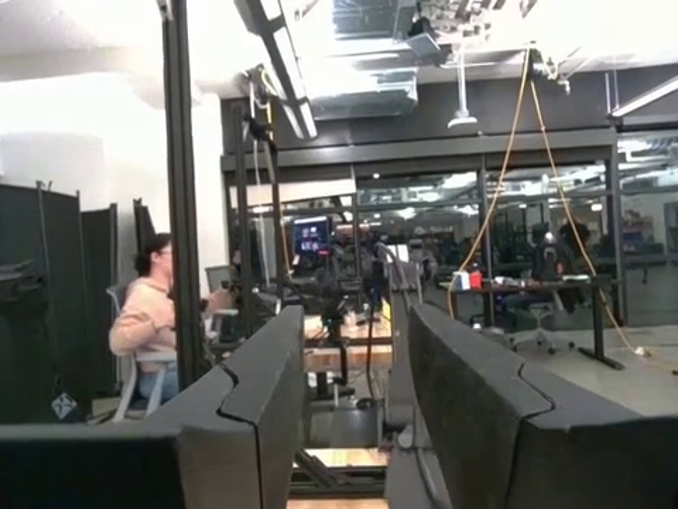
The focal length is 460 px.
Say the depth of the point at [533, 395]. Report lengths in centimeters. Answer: That's 6.5 centimeters.
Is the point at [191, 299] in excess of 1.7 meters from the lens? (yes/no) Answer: No
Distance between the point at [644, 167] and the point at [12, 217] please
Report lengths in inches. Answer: It comes to 213.0 inches.
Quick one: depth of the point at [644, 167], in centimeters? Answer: Close to 460.0 centimeters.
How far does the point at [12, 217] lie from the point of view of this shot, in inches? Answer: It's 107.0 inches away.
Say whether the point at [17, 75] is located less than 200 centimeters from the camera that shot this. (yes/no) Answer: No
